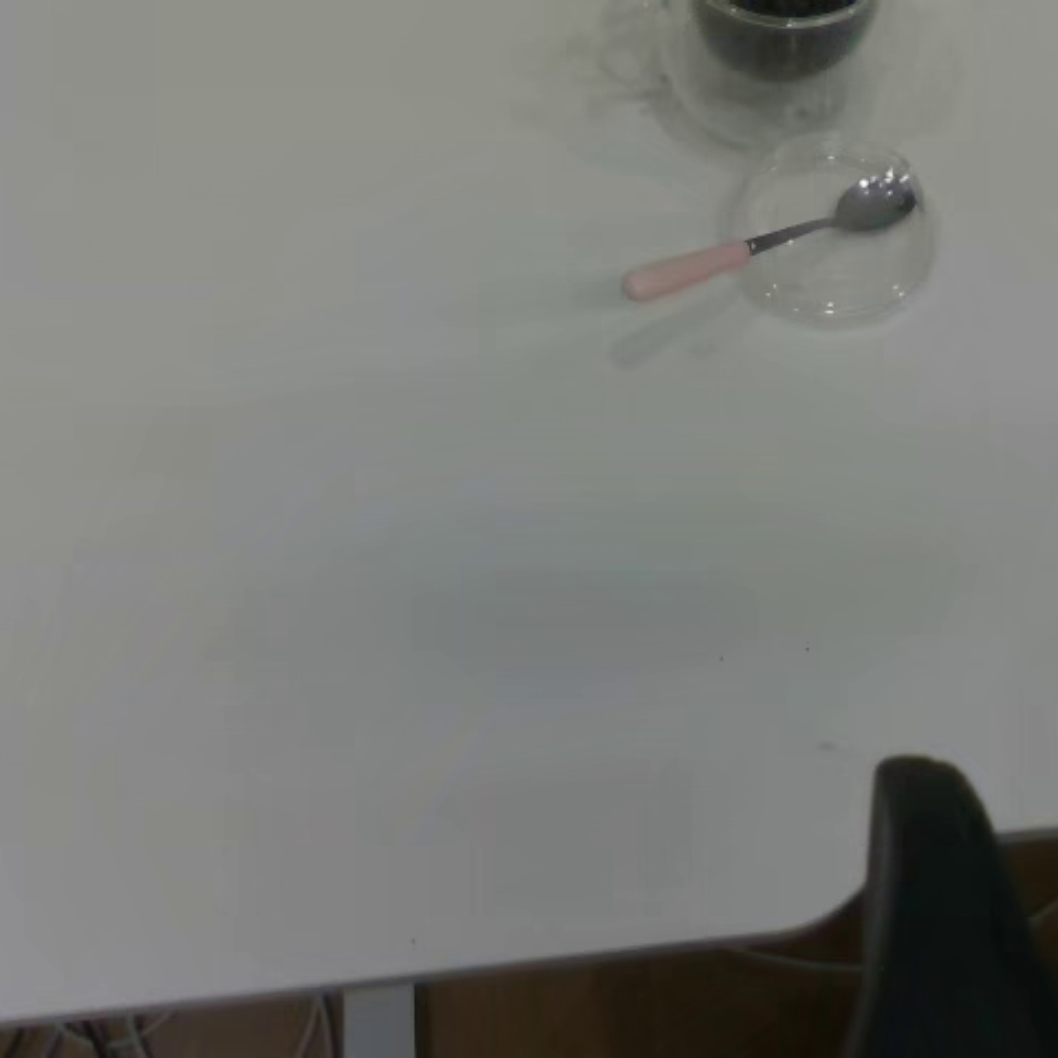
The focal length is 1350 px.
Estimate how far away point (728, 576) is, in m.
0.499
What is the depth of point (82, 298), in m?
0.550
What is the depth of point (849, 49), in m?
0.552
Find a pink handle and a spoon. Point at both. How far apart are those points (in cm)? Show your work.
Pink handle: at (653, 281), depth ≈ 55.0 cm
Spoon: at (880, 199), depth ≈ 56.2 cm
Offset across the image ≈ 10.1 cm
Depth offset = 56.2 - 55.0 = 1.2 cm
Distance = √(offset across the image² + depth offset²) = √(10.1² + 1.2²) = 10.2 cm
